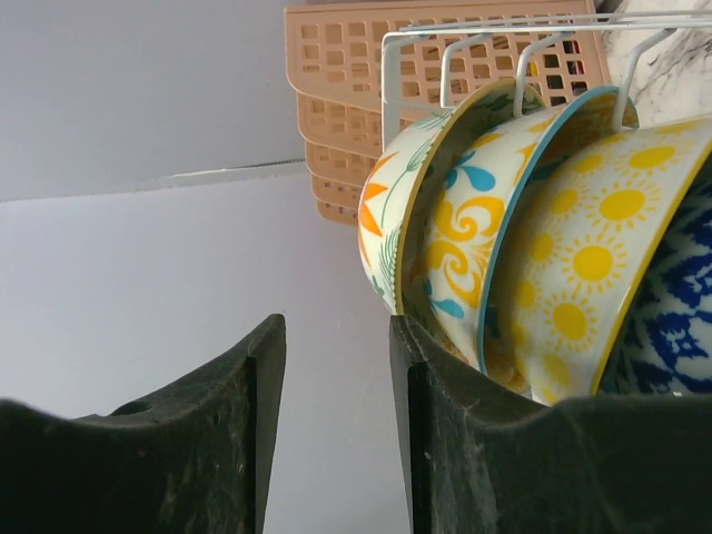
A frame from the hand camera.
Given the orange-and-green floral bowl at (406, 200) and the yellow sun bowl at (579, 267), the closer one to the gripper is the orange-and-green floral bowl.
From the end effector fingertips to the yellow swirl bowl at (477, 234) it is 54 mm.
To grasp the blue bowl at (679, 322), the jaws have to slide right.
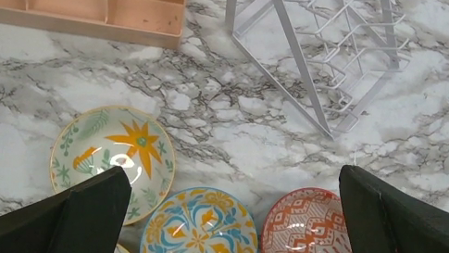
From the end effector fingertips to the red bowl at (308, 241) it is 331 mm.
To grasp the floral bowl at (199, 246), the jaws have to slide left.
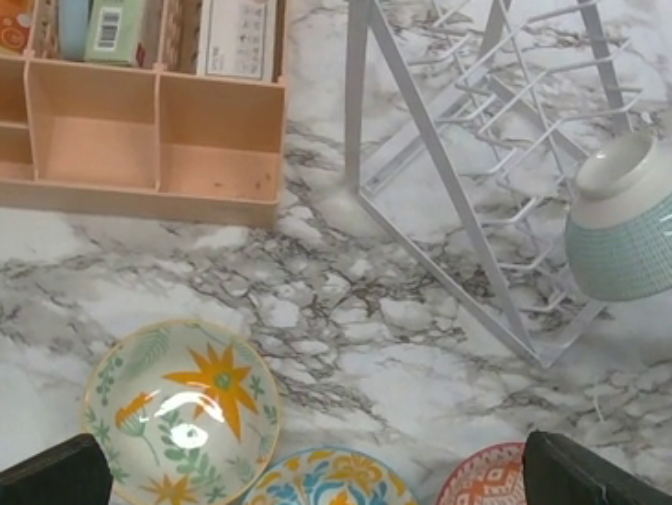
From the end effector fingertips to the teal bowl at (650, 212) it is 311 mm.
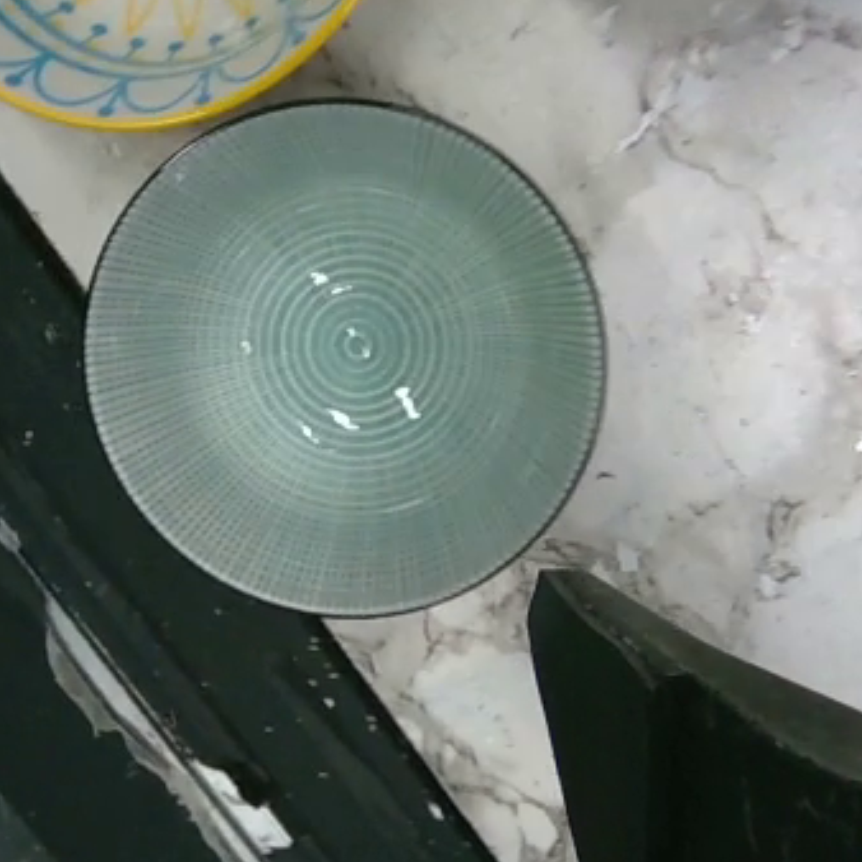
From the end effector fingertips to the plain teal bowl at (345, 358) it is 122 mm.
